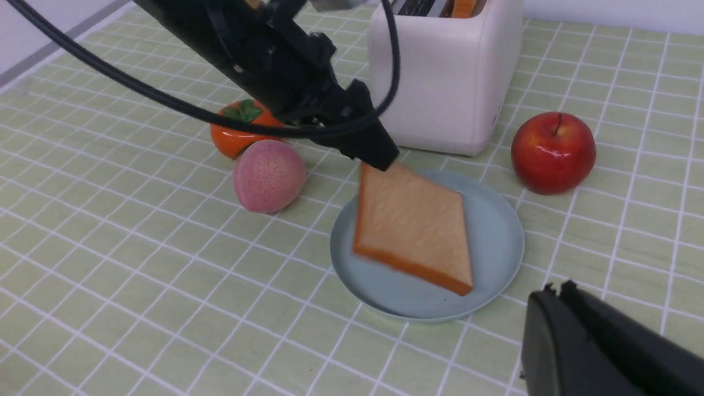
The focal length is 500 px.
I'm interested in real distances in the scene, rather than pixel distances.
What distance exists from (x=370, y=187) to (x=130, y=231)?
303 millimetres

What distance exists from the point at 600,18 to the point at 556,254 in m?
0.45

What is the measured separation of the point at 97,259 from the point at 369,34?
396mm

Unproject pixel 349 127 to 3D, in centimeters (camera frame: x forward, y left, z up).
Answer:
(37.6, 1.0, 6.0)

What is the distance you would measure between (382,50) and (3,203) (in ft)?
1.85

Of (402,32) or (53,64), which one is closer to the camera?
(402,32)

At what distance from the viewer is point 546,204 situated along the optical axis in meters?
0.52

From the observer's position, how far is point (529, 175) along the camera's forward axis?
502mm

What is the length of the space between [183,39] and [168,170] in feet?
1.19

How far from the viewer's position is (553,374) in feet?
0.27

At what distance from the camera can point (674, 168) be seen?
52.3 centimetres

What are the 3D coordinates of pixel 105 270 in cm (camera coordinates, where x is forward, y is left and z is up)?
(56.0, 28.7, -7.1)

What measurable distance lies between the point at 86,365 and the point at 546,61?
66.3 centimetres

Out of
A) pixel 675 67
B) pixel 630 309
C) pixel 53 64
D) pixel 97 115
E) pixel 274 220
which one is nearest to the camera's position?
pixel 630 309

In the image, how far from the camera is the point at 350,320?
461 mm

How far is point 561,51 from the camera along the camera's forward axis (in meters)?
0.70

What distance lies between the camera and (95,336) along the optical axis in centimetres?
49.8

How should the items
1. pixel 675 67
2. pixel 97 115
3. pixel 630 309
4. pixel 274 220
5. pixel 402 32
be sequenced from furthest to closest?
1. pixel 97 115
2. pixel 675 67
3. pixel 274 220
4. pixel 402 32
5. pixel 630 309

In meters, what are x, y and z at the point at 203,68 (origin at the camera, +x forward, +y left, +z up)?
(0.845, 0.269, 0.234)

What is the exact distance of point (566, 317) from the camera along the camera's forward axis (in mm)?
95

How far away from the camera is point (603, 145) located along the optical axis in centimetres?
56.3

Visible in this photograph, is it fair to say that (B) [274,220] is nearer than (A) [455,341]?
No

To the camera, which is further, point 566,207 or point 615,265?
point 566,207
